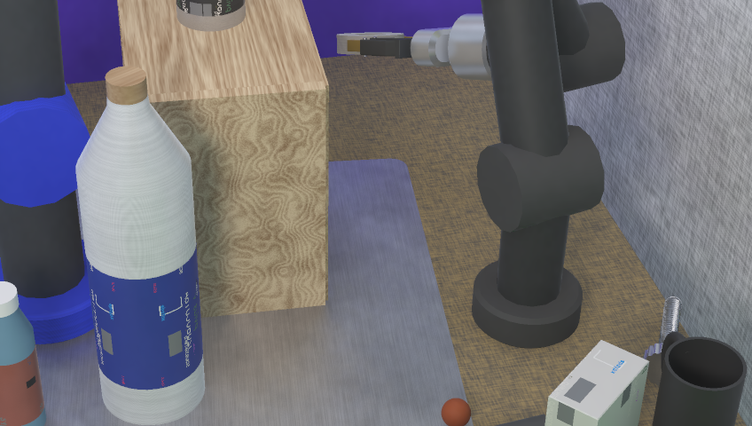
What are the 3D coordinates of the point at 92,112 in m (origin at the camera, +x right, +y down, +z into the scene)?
(-0.316, -0.112, 1.617)

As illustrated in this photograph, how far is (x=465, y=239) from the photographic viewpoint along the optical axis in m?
1.439

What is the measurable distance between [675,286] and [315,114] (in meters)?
0.535

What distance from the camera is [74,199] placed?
49.91 inches

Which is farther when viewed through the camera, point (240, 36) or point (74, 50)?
point (74, 50)

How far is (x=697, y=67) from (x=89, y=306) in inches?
25.25

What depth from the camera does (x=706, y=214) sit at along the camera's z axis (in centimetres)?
147.2

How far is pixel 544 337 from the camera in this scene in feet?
4.252

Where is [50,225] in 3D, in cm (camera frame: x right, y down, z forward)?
(-28.2, 1.1, 125.2)

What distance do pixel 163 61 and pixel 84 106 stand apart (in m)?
0.408

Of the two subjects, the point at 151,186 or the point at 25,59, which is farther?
the point at 25,59

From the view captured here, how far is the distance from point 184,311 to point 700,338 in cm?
42.1

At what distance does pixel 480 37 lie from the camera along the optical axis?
4.516ft

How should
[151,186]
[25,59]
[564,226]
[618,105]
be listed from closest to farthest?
[151,186], [25,59], [564,226], [618,105]

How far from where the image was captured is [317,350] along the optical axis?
1296 millimetres

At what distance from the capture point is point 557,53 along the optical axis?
122.0 centimetres

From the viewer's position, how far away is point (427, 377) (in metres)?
1.270
